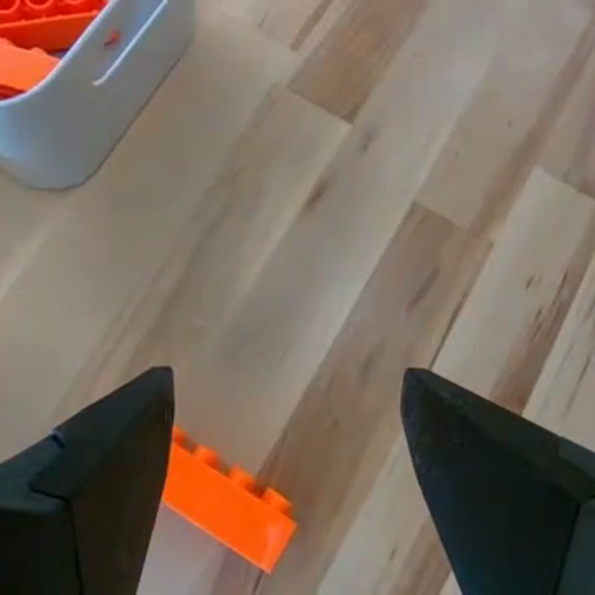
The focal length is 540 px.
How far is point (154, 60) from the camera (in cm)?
23.7
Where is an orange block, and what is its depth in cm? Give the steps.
Pixel: (227, 503)
Endpoints: (202, 530), (242, 469)
Size in the image = √((242 - 202)² + (530 - 469)²) = 73 px
True size ≈ 2.5 cm
Distance = focal length × true size / size in the image = 540 × 2.5 / 73 = 18.5 cm
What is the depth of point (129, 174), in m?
0.25
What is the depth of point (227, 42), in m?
0.27
